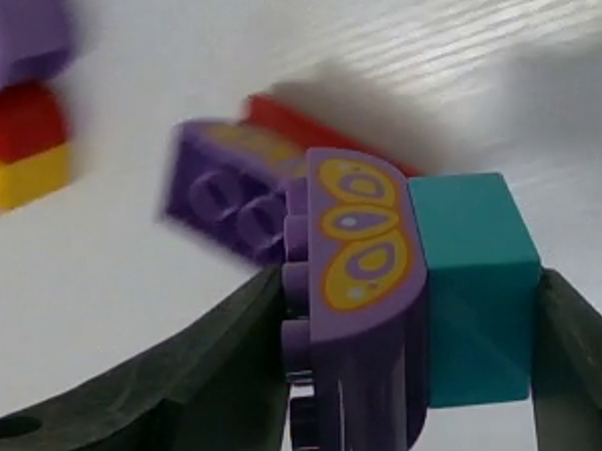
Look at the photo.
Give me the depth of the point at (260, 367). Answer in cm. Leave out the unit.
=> 11.9
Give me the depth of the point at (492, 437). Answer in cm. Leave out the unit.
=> 25.9
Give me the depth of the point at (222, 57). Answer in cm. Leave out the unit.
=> 25.7
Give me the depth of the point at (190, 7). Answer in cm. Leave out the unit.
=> 25.6
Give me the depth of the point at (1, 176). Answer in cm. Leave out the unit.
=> 28.5
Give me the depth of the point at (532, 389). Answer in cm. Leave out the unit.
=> 13.2
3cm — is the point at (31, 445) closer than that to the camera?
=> No
